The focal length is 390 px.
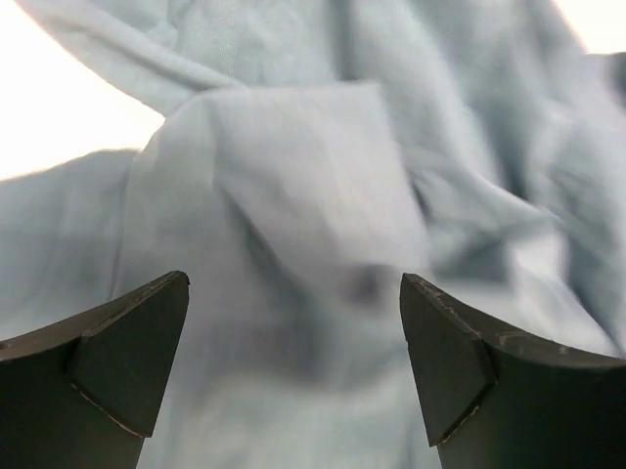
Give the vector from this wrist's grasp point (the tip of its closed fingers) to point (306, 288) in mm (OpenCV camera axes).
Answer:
(6, 9, 44)

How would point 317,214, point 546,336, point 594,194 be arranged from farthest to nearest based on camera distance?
point 594,194
point 546,336
point 317,214

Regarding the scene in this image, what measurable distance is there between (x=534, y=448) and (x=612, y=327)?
0.261 meters

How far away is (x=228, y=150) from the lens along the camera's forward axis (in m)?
0.164

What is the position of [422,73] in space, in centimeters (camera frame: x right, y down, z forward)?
(5.0, -7.1, 16.5)

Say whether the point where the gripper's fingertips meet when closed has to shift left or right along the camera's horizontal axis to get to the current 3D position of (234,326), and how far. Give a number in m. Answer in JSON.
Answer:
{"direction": "left", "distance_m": 0.029}

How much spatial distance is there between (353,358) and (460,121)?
129 millimetres

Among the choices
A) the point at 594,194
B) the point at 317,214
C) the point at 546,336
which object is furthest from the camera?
the point at 594,194

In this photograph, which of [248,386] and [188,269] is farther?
[248,386]

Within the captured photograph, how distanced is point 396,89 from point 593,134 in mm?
117

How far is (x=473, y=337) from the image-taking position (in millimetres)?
84

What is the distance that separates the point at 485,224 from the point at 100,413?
18.4 centimetres

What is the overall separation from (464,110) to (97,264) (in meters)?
0.182

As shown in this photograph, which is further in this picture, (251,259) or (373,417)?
(373,417)

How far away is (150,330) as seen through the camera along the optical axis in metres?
0.115

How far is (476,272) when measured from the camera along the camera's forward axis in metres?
0.193

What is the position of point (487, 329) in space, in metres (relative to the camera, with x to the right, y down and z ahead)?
(0.042, 0.021, 0.088)

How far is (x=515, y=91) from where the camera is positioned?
0.180 metres

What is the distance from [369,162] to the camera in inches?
6.58

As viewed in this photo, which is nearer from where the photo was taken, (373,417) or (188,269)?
(188,269)

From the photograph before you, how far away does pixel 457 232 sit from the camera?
0.198m

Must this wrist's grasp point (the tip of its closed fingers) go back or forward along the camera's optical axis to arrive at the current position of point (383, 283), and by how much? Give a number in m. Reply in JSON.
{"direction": "forward", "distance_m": 0.020}

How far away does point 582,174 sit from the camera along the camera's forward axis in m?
0.205

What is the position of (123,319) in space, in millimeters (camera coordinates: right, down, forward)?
(-47, 21, 99)

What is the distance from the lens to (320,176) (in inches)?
6.36

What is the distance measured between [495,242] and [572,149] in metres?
0.065

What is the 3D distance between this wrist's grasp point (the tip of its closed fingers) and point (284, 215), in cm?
3.2
